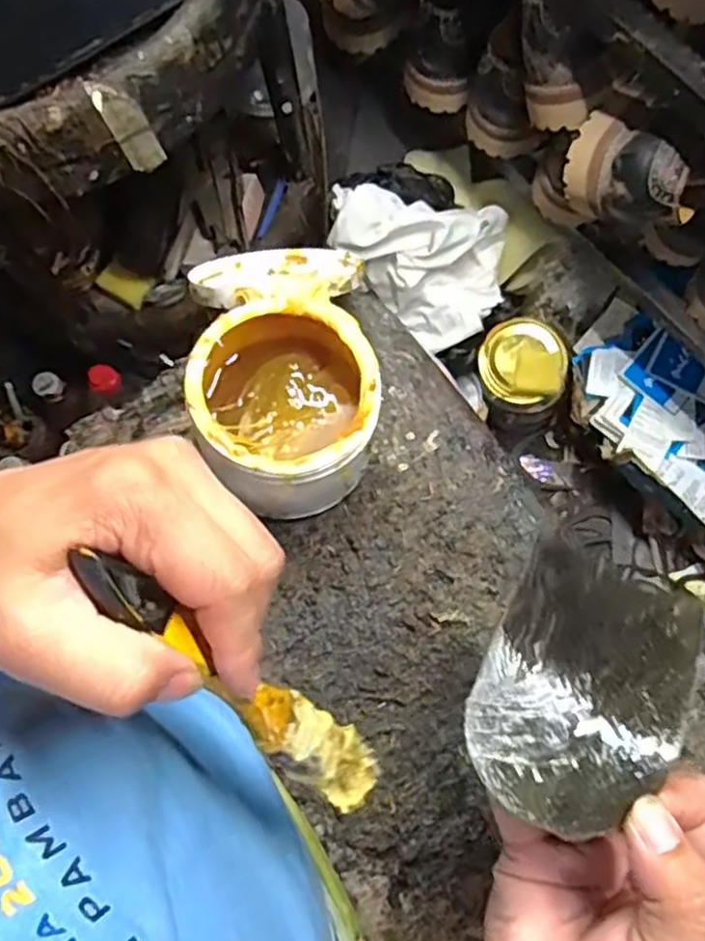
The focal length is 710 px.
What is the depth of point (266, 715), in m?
0.249
